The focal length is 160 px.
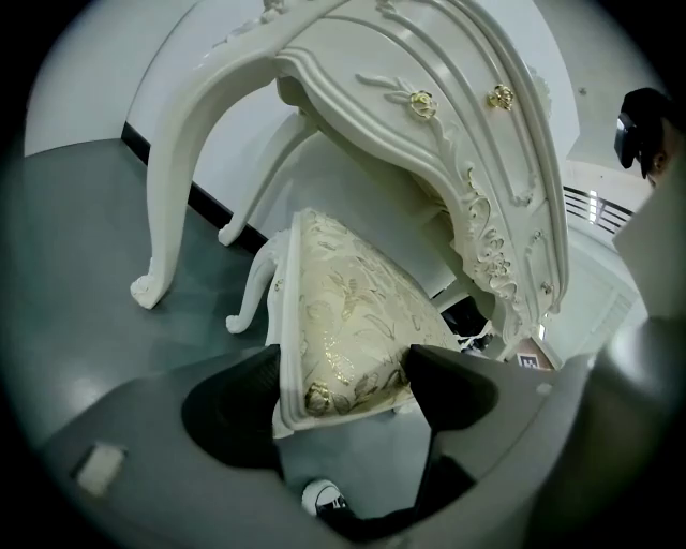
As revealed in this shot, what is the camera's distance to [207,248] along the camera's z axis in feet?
1.58

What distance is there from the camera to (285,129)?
1.122 feet

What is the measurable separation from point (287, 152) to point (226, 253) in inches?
16.73

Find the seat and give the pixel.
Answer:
(343,310)

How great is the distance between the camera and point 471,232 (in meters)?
0.18

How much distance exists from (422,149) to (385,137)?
0.129 feet

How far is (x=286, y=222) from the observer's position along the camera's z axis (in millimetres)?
587

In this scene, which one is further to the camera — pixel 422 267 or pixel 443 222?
pixel 422 267

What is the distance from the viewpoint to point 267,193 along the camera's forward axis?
1.723ft

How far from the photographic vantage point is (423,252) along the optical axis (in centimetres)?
65.6

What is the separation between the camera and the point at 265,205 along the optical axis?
0.55 metres

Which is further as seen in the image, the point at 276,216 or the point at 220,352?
the point at 276,216

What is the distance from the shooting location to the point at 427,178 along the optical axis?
156mm

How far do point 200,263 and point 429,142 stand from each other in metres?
0.65

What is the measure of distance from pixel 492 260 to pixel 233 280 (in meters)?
0.69

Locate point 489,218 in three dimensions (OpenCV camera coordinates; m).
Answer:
(0.198, -0.073, 0.171)

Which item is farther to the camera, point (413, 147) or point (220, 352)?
point (220, 352)

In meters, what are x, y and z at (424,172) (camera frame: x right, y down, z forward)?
(0.086, -0.107, 0.146)
